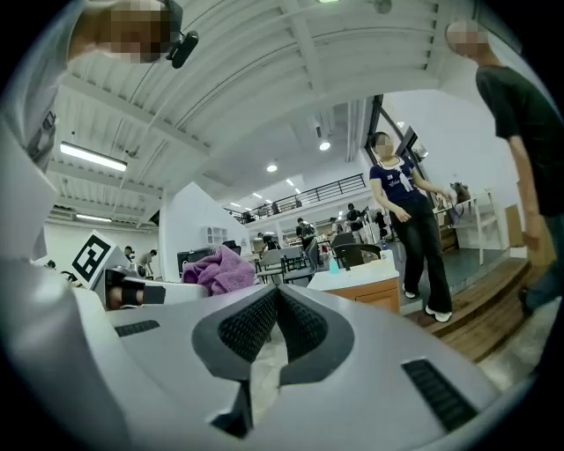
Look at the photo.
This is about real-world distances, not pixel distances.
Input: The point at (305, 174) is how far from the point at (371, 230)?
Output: 13.6 ft
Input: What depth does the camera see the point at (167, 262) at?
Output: 7.5 ft
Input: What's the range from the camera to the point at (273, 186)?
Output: 21.5 ft
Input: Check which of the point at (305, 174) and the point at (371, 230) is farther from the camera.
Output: the point at (305, 174)
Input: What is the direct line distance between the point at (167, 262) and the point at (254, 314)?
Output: 11.0 ft
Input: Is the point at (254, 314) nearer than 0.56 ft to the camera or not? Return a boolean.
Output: true
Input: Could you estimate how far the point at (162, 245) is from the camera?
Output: 7.7 ft
